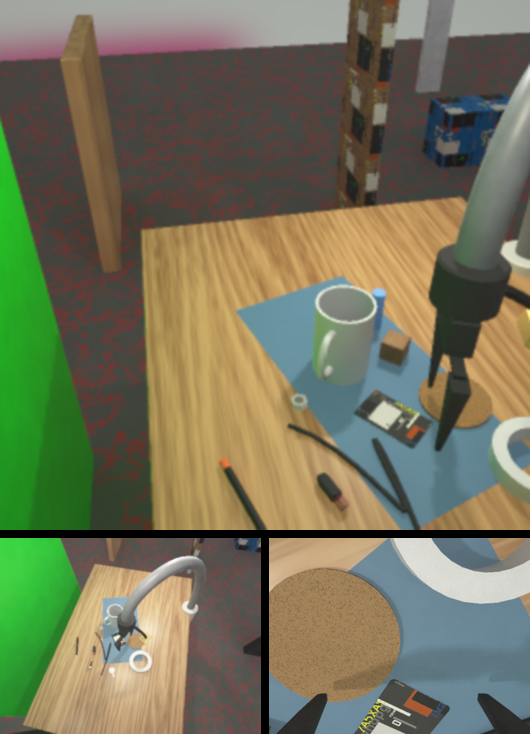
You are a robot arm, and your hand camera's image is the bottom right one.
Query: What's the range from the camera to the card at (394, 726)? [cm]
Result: About 17.8cm.
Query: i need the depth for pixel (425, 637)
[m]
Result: Looks like 0.154m.
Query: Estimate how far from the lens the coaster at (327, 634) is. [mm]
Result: It's 142mm away.
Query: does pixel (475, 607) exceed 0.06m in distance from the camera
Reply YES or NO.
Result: YES
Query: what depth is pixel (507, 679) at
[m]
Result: It's about 0.173m away.
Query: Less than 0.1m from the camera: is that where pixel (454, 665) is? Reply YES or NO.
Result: NO
